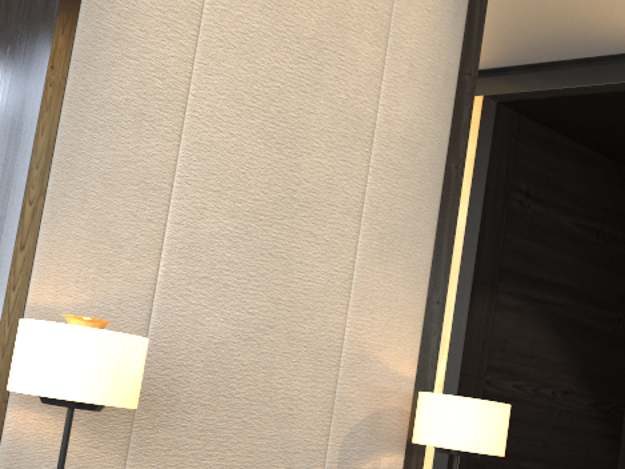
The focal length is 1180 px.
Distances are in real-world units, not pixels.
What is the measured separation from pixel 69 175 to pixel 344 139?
50.6 inches

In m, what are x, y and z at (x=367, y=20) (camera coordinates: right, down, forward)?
(0.22, -0.86, 4.78)

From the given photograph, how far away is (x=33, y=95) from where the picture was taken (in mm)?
3722

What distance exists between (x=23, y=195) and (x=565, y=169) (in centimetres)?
842

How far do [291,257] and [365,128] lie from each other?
0.66m

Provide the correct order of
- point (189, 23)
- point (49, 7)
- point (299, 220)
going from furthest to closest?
point (299, 220) → point (189, 23) → point (49, 7)

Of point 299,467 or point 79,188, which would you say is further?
point 299,467

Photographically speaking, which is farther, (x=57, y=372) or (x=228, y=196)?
(x=228, y=196)

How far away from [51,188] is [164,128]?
49cm

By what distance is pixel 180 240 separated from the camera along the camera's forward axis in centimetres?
410

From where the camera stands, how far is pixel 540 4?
8.79m

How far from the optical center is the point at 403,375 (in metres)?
4.95

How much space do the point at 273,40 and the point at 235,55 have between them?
0.20m

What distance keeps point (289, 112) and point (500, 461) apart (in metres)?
6.90

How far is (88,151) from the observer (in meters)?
3.84

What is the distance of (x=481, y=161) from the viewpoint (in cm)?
1050

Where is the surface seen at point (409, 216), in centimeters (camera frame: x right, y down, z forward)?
(41, -8, 497)

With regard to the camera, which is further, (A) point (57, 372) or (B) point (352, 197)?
(B) point (352, 197)

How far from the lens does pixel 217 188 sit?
4221mm

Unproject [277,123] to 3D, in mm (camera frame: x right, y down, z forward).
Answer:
(-128, -415, 4428)

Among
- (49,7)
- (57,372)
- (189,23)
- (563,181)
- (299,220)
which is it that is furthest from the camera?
(563,181)

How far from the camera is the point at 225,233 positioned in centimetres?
425

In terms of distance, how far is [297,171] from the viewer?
450 centimetres
